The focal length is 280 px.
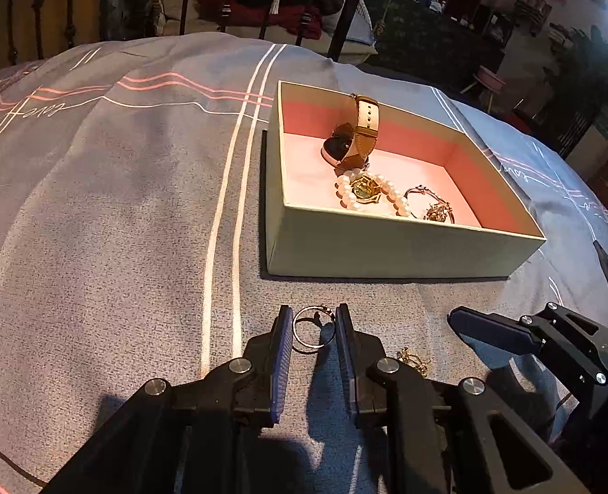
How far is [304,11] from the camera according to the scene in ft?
1.923

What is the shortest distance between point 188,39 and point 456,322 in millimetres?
458

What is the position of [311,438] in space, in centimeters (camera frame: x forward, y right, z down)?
(9.6, 0.2, 7.8)

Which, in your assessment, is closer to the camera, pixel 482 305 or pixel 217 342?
pixel 217 342

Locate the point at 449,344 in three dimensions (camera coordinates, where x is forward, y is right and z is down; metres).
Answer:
(0.140, 0.083, 0.057)

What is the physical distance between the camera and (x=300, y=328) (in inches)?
5.04

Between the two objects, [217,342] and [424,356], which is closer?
[217,342]

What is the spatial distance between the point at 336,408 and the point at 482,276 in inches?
5.74

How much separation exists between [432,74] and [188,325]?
2.958 metres

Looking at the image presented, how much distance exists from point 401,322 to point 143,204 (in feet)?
0.520

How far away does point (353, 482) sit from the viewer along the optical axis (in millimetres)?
85

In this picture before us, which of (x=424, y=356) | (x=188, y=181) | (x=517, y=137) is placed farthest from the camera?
(x=517, y=137)

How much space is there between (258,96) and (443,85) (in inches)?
112.96

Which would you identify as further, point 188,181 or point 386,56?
point 386,56

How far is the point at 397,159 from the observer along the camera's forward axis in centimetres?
25.5

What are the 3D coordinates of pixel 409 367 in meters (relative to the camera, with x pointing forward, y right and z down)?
(0.077, 0.032, 0.037)

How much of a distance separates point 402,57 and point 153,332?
2702 mm

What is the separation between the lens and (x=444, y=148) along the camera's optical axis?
25.6 cm

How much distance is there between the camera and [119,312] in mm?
105

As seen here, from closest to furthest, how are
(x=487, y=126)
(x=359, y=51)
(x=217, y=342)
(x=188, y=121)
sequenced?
(x=217, y=342), (x=188, y=121), (x=487, y=126), (x=359, y=51)

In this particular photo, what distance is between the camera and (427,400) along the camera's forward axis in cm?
6.2

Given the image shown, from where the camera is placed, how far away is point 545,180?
355 millimetres

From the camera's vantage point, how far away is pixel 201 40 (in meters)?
0.304
